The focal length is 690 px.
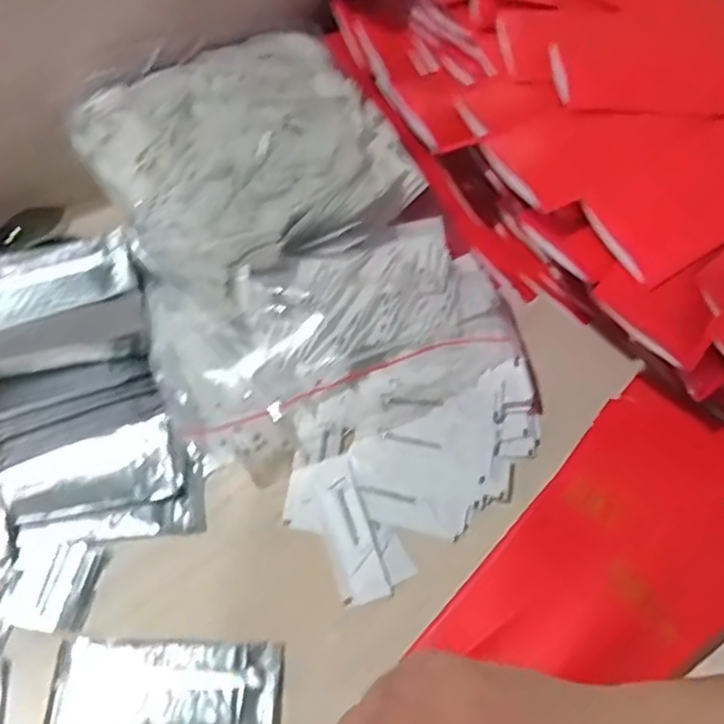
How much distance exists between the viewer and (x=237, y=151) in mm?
499

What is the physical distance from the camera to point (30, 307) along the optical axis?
47.7 cm

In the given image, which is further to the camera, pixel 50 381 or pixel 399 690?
pixel 50 381

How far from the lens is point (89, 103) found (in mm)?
520

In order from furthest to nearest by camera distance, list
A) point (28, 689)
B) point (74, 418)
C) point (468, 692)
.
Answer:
point (74, 418)
point (28, 689)
point (468, 692)

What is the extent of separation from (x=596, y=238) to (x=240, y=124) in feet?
0.877

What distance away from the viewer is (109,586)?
0.412 meters

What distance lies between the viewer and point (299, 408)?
0.479 metres

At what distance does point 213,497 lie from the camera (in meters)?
0.448

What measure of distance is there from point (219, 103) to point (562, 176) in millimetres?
268

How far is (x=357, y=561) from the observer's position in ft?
1.394

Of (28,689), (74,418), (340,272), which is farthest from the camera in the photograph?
(340,272)

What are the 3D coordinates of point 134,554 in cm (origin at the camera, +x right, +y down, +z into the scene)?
(-13.9, 11.8, 42.2)

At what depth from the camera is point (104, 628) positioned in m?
0.401

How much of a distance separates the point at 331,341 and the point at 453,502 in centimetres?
13.7

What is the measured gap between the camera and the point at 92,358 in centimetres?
46.8

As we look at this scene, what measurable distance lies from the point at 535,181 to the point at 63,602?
0.441m

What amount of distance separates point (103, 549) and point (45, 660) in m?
0.066

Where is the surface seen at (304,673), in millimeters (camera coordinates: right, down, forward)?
(-36, 194, 428)

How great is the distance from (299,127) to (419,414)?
0.774ft

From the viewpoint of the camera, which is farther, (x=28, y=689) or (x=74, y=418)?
(x=74, y=418)

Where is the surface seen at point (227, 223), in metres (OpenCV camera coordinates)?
(-0.094, -0.097, 0.479)

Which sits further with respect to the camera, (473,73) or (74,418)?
(473,73)
